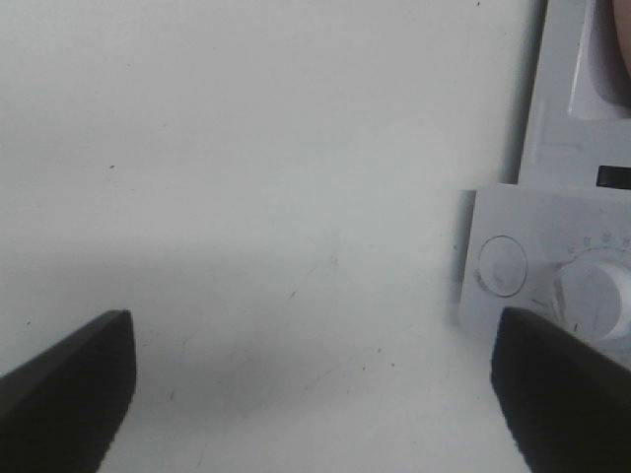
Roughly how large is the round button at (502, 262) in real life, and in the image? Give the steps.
Real span ≈ 3.7 cm
Endpoints: (502, 236), (502, 297)
Span in the image = 297 − 236 = 61 px
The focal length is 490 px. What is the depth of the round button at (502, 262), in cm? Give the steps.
Depth = focal length × real span ÷ span in the image = 490 × 3.7 ÷ 61 = 29.7 cm
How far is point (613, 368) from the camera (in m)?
0.090
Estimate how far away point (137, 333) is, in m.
0.247
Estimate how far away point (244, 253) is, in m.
0.266
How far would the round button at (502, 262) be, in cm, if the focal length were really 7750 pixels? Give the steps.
Depth = focal length × real span ÷ span in the image = 7750 × 3.7 ÷ 61 = 470.1 cm
